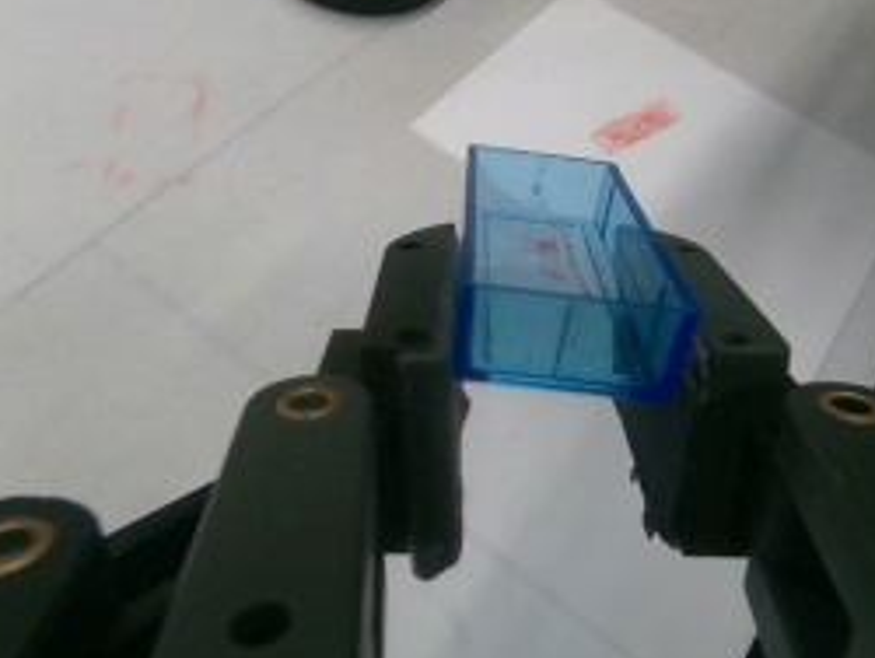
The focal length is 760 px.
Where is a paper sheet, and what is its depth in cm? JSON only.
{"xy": [750, 183], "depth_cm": 25.6}
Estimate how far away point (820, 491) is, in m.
0.071
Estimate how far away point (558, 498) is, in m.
0.191
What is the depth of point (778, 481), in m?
0.083
